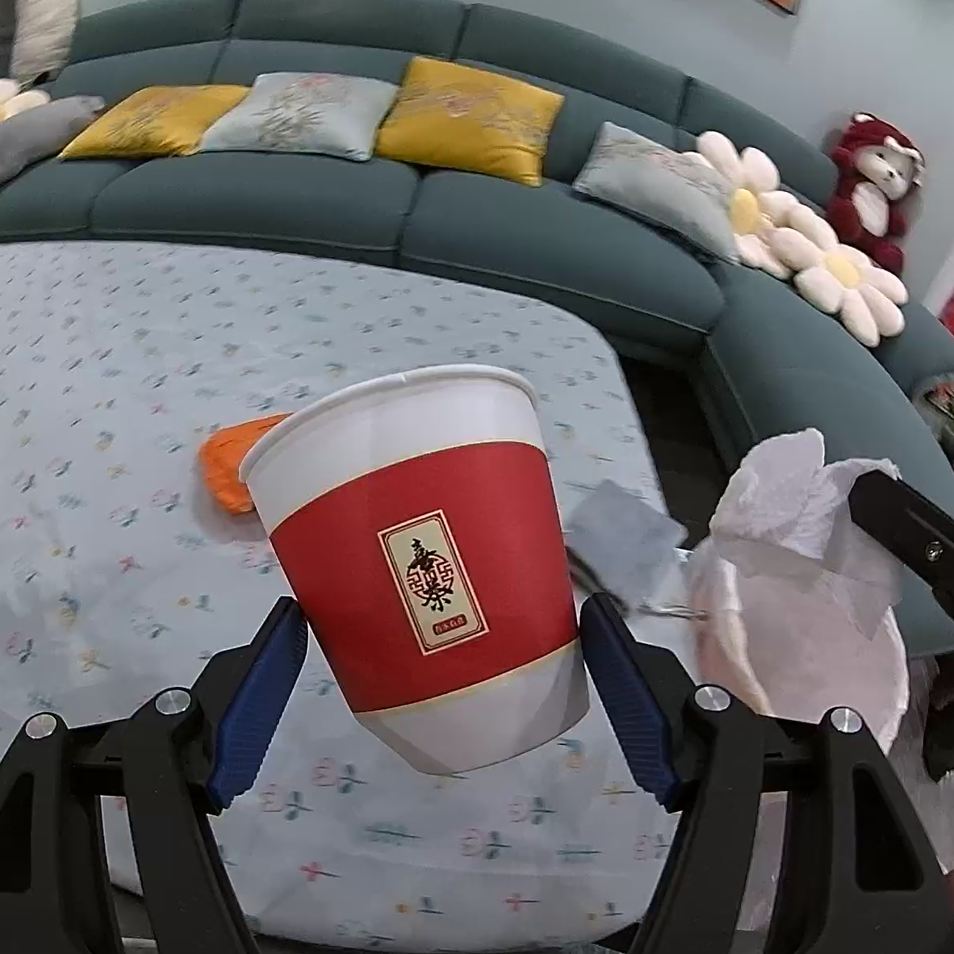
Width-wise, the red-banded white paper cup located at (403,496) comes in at 6.3 centimetres.
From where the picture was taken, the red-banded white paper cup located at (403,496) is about 10.1 centimetres away.
